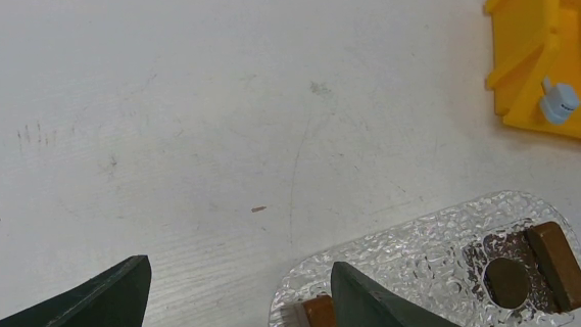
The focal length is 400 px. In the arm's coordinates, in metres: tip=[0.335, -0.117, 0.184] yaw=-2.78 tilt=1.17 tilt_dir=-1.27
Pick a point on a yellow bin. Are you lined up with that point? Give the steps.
Yellow bin: pixel (534, 7)
Going straight down, the gripper lands at: (218, 304)
Gap right in the image ≈ 0.261 m
Gap up in the image ≈ 0.251 m
Image right, in the arm's axes = (cos(yaw), sin(yaw)) = (cos(-2.78), sin(-2.78)) = (-0.935, -0.354)
Image up, in the arm's axes = (-sin(yaw), cos(yaw)) = (0.354, -0.935)
Move = gap right * image right + gap up * image up = 0.261 * (-0.935, -0.354) + 0.251 * (0.354, -0.935) = (-0.155, -0.327) m
Target = tip + move = (0.335, -0.117) + (-0.155, -0.327) = (0.180, -0.444) m
Distance to move = sqrt((-0.155)^2 + (-0.327)^2) = 0.362 m
Lined up (within 0.02 m)? 0.362 >= 0.02, so no
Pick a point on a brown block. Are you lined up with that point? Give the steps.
Brown block: pixel (557, 261)
Going straight down, the gripper lands at: (218, 304)
Gap right in the image ≈ 0.221 m
Gap up in the image ≈ 0.025 m
Image right, in the arm's axes = (cos(yaw), sin(yaw)) = (cos(-2.78), sin(-2.78)) = (-0.935, -0.354)
Image up, in the arm's axes = (-sin(yaw), cos(yaw)) = (0.354, -0.935)
Move = gap right * image right + gap up * image up = 0.221 * (-0.935, -0.354) + 0.025 * (0.354, -0.935) = (-0.198, -0.102) m
Target = tip + move = (0.335, -0.117) + (-0.198, -0.102) = (0.137, -0.219) m
Distance to move = sqrt((-0.198)^2 + (-0.102)^2) = 0.223 m
Lined up (within 0.02 m)? 0.223 >= 0.02, so no
